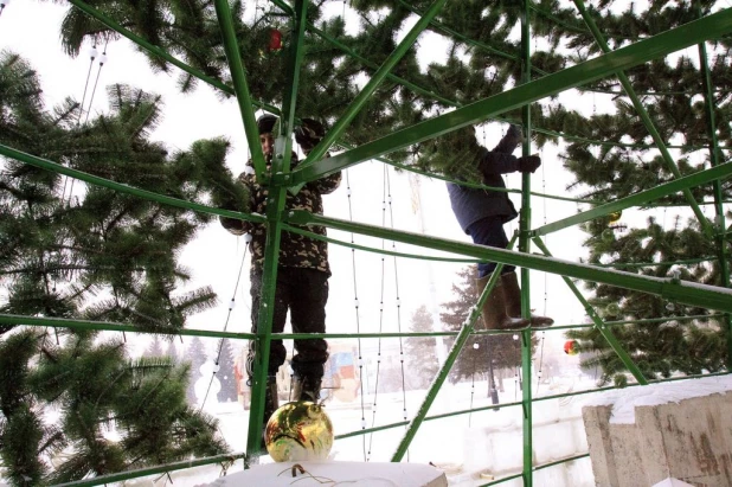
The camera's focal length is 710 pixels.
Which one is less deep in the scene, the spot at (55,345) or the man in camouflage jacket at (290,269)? spot at (55,345)
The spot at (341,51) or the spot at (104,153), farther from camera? spot at (341,51)
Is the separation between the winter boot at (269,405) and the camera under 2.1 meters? nope
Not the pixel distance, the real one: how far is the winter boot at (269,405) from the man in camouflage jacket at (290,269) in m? 0.83
